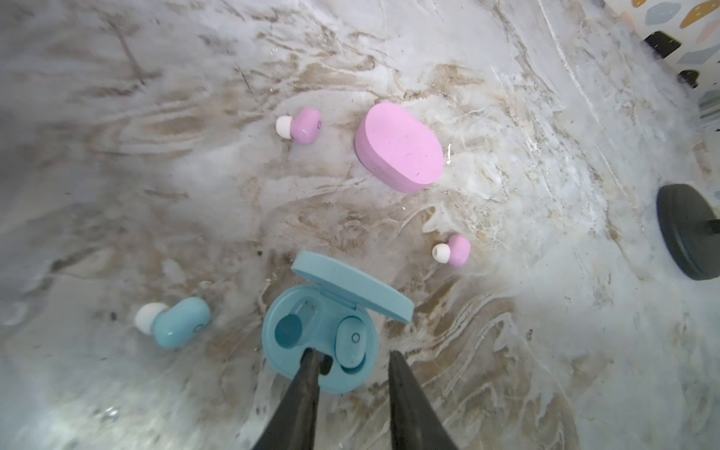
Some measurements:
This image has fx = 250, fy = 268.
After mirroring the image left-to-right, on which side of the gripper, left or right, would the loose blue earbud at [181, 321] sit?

Right

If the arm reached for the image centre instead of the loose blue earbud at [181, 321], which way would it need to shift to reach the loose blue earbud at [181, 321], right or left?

Left

